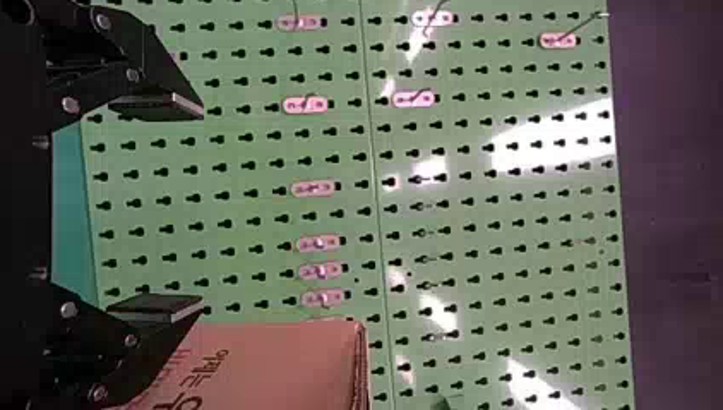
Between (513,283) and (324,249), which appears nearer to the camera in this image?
(324,249)

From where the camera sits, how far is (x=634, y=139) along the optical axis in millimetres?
1565

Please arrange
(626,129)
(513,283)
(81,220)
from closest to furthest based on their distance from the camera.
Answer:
(81,220)
(513,283)
(626,129)

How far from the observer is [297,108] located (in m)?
0.651

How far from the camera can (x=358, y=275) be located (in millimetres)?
670

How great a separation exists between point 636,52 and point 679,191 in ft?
2.049

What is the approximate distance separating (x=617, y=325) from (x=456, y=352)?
334mm

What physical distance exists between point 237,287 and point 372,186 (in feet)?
0.975

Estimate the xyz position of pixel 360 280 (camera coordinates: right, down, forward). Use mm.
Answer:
(-1, 137, 670)

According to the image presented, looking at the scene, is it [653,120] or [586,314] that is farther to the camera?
[653,120]

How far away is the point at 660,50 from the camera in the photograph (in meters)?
1.574

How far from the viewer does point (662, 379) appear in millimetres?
1584

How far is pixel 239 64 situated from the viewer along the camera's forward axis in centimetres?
64.0

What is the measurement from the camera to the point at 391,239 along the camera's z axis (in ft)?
2.223

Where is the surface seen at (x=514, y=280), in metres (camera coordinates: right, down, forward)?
(0.293, 0.144, 0.704)

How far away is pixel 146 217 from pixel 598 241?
32.94 inches

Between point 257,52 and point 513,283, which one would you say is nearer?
point 257,52

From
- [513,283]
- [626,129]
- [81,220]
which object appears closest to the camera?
[81,220]

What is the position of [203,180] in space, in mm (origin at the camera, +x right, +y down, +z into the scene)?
(-272, -41, 632)

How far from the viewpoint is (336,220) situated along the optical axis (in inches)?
26.03

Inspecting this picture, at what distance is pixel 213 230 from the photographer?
2.087 ft

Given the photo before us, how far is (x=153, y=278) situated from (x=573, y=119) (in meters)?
0.821

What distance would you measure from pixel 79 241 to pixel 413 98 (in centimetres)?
62.5
